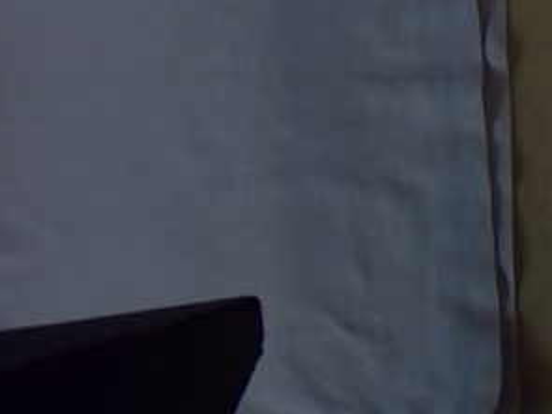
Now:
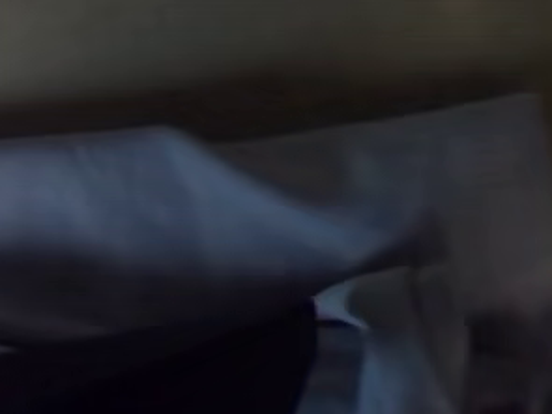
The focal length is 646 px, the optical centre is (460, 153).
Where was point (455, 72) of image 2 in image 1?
out of view
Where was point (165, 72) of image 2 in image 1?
out of view
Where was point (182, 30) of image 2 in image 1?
out of view
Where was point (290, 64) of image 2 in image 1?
out of view
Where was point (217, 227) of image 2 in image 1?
out of view
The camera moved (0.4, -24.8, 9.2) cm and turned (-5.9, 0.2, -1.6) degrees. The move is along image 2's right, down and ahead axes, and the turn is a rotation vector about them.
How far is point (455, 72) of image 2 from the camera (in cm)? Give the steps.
Same point in image 1: out of view, so can't triangulate
Depth ≈ 14.5 cm
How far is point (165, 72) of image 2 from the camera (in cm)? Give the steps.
Same point in image 1: out of view, so can't triangulate
Depth ≈ 14.5 cm
